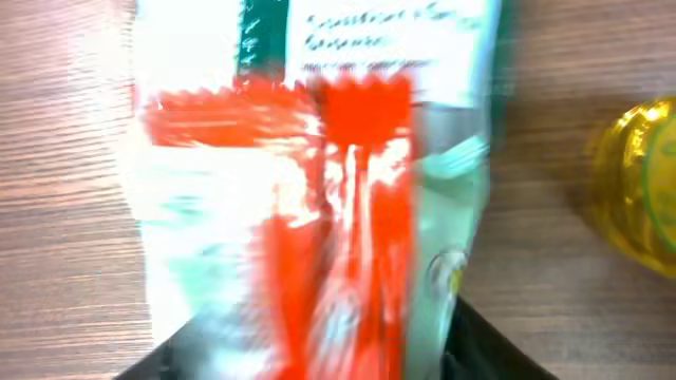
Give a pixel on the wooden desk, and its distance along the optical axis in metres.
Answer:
[63, 158], 0.157 metres

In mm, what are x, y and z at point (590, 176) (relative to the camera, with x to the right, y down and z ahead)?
(97, -5, 131)

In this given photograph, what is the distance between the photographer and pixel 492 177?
13.5cm

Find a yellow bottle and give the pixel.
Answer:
(639, 185)

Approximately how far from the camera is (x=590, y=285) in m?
0.135

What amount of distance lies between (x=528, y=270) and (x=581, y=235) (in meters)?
0.024

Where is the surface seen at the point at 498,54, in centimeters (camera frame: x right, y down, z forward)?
(6.1, -5.2, 13.0)

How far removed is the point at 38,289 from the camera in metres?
0.167

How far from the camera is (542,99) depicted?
0.130m

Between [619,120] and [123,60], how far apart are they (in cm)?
20.3

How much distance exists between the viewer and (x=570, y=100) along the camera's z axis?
0.129 meters

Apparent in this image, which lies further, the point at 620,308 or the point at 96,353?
the point at 96,353

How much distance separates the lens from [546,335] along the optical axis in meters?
0.140

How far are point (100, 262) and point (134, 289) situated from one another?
0.021 metres

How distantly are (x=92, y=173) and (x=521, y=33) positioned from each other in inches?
7.55

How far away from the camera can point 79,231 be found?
161 mm

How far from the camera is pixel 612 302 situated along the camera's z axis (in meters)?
0.135

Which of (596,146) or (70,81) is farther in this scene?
(70,81)
